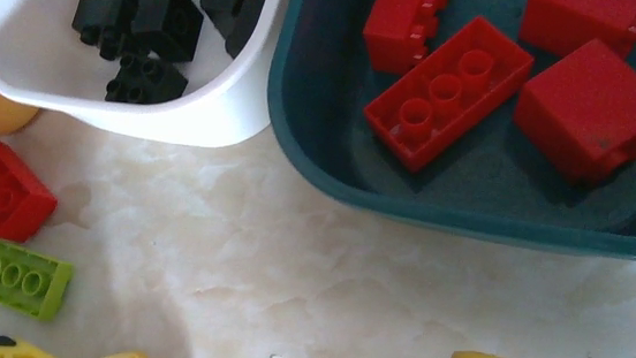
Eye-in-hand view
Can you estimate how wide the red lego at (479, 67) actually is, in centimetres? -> About 3.4 cm.
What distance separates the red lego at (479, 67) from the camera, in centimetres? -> About 19.0 cm.
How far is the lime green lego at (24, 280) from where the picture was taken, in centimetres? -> About 24.1 cm.
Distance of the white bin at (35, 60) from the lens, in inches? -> About 9.6 in.
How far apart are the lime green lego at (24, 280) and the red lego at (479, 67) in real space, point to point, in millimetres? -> About 250 mm.
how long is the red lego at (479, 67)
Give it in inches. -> About 2.5 in.
